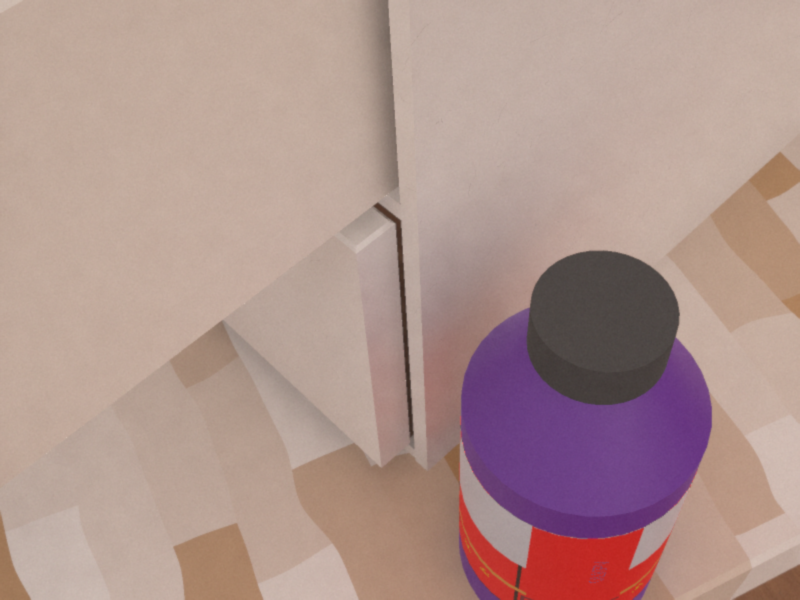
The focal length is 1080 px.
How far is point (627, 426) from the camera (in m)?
0.22
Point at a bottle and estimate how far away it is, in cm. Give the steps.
Pixel: (579, 436)
Opposite edges: (460, 425), (711, 425)
Apparent span = 711 - 460 = 251 px
Actual span ~ 5.6 cm
Depth = focal length * actual span / apparent span = 1080 * 5.6 / 251 = 24.1 cm
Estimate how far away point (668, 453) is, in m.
0.23
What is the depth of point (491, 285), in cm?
28.2
